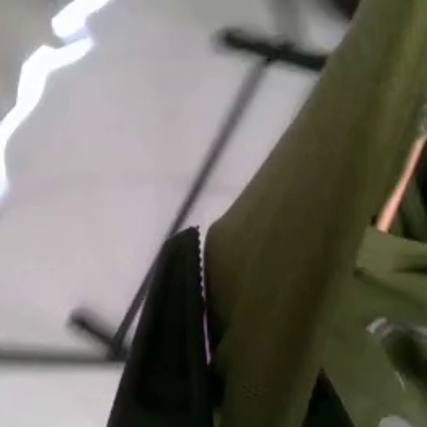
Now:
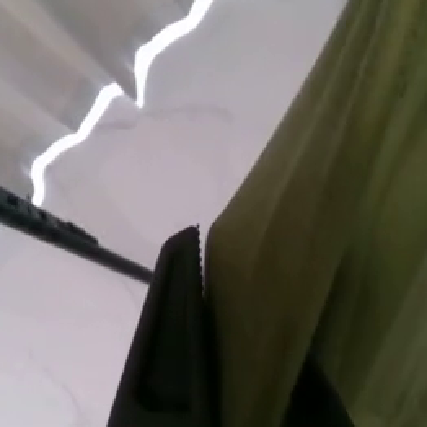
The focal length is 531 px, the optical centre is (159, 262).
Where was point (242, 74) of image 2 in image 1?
[84, 140]
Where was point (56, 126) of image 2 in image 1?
out of view
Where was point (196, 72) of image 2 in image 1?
[42, 151]
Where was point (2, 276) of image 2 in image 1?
out of view
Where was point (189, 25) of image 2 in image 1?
[22, 110]
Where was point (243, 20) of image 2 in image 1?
[69, 92]
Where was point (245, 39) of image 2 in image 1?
[77, 109]
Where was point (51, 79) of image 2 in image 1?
out of view
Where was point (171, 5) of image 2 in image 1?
out of view
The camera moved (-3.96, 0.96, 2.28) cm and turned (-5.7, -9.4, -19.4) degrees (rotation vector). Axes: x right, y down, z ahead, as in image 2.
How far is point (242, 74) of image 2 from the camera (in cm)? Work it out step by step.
In image 1: (84, 140)
Lens distortion: small
Corrected for the turn = (84, 140) rotated by (5.7, 9.4, 19.4) degrees = (224, 80)
Disparity in x = 224 − 242 = -18 px
Pixels from centre = 224 − 159 = 65 px
Depth = (focal length × move right − pixels from centre × move ahead) / disparity = (531 × (-3.96) − 65 × 2.28) / (-18) = (-2102.76 − 148.2) / (-18) = -2250.96 / (-18) = 125.1 cm
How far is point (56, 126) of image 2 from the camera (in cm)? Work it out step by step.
In image 1: out of view, so can't triangulate
Depth by eye ≈ 140.5 cm
